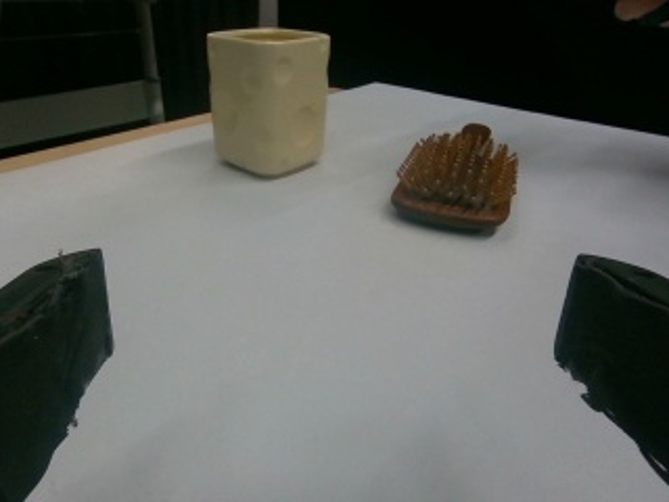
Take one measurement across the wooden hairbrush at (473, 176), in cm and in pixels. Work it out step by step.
True size ≈ 8.6 cm
Opposite edges: (401, 168), (515, 181)
Size in pixels = √((515 − 401)² + (181 − 168)²) = 115 px
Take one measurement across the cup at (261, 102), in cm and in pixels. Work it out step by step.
True size ≈ 9.7 cm
Opposite edges: (212, 102), (325, 102)
Size in pixels = 325 − 212 = 113 px
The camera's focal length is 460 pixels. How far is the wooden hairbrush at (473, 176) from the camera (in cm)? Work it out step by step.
Distance from the camera = focal length × true size ÷ size in pixels = 460 × 8.6 ÷ 115 = 34.4 cm
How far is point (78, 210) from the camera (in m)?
0.34
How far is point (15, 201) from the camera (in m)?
0.35
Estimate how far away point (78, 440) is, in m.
0.17
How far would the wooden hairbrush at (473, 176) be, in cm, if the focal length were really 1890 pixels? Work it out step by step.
Distance from the camera = focal length × true size ÷ size in pixels = 1890 × 8.6 ÷ 115 = 141.3 cm
